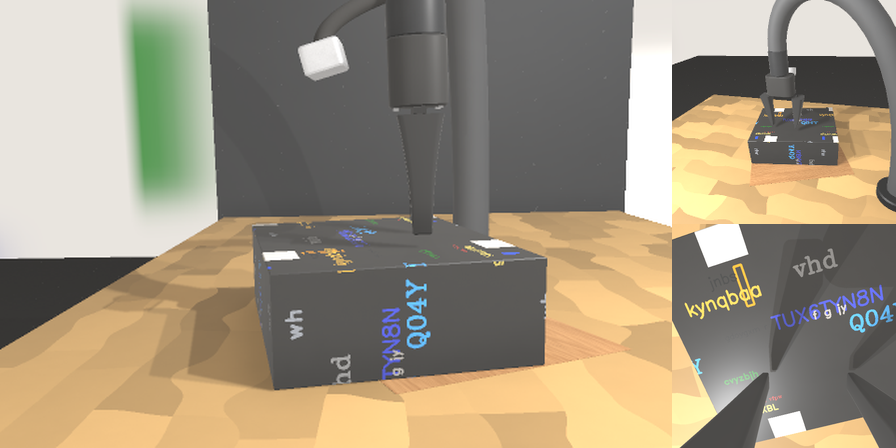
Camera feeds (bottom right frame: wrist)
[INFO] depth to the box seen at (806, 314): 0.14 metres
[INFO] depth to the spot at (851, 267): 0.13 metres
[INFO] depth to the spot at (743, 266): 0.13 metres
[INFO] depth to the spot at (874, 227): 0.12 metres
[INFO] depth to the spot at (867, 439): 0.27 metres
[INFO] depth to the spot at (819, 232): 0.12 metres
